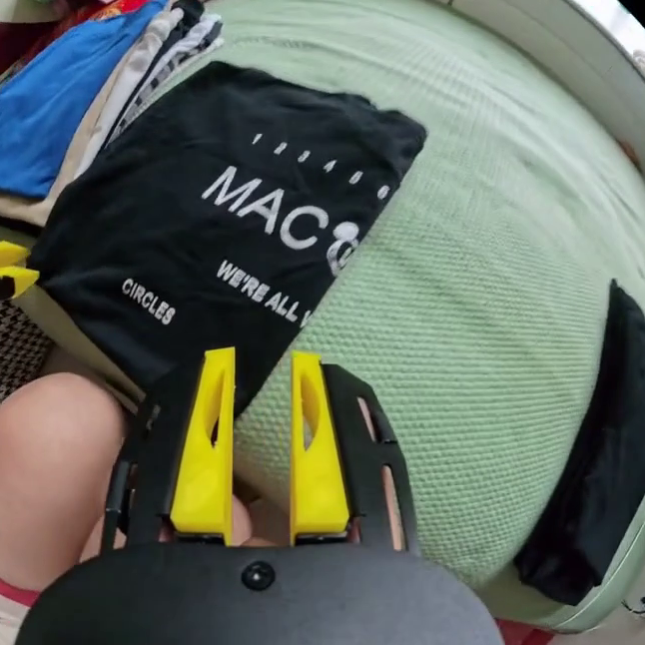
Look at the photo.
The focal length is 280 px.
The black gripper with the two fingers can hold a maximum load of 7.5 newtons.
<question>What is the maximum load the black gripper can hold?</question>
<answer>The black gripper can hold a maximum load of 7.5 newtons.</answer>
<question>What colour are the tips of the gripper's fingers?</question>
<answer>Bright yellow</answer>
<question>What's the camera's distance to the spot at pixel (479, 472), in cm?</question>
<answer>Looks like 15.9 centimeters.</answer>
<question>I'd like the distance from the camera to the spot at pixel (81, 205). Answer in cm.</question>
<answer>Looks like 16.0 centimeters.</answer>
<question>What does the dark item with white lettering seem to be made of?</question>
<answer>Soft fabric</answer>
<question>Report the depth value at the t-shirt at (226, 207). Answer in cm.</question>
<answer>17.8 centimeters, roughly.</answer>
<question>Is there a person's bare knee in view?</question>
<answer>Yes, at the left</answer>
